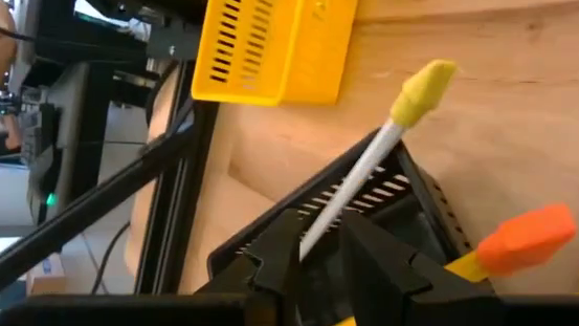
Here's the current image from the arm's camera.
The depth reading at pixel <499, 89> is 16 cm.
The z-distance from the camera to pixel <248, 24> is 28 cm.
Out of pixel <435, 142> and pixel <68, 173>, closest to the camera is pixel <435, 142>.
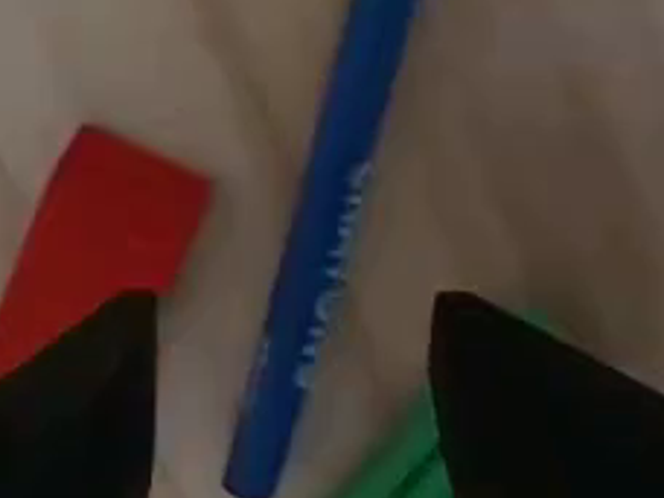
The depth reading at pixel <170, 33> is 12 cm.
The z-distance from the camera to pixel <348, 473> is 14 cm.
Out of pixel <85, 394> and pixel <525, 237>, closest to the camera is pixel <85, 394>.
